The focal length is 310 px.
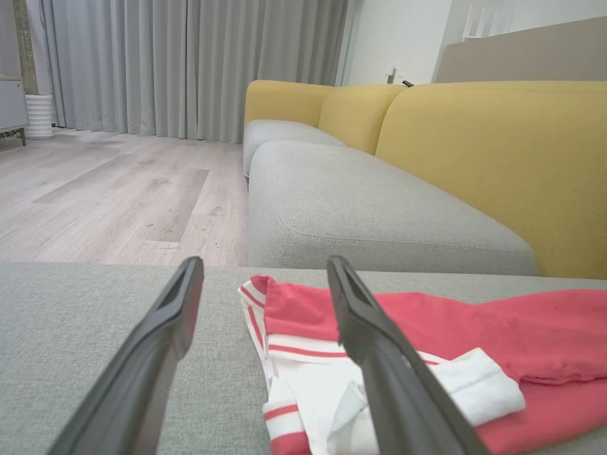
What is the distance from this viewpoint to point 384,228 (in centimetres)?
61.1

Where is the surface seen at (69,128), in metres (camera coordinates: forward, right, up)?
(3.003, -2.465, 1.063)

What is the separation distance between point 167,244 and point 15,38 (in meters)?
2.71

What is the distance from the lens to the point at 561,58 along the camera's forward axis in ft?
3.51

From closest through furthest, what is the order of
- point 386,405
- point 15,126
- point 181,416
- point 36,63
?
point 386,405 → point 181,416 → point 15,126 → point 36,63

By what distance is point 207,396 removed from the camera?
0.589ft

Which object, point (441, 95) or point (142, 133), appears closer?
point (441, 95)

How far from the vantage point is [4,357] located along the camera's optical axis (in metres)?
0.18

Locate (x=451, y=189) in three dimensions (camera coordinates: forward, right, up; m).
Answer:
(1.020, 0.451, 0.116)

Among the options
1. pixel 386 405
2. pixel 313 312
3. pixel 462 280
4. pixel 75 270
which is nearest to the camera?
pixel 386 405

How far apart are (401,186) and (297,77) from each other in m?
2.89

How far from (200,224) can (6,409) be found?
1194 millimetres

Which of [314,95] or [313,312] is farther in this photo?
[314,95]

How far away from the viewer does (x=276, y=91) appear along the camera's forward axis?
8.695ft

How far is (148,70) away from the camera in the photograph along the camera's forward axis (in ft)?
9.82

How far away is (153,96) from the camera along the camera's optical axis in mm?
3085

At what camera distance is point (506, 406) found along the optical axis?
7.17 inches

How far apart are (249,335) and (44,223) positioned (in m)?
1.30

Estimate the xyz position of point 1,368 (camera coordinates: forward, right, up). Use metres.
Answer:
(0.171, -0.197, -0.092)

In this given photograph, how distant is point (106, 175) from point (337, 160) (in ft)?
4.73

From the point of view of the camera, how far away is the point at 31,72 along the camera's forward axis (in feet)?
7.38

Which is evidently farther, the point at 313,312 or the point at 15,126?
the point at 15,126

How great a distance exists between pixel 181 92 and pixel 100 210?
231.7cm
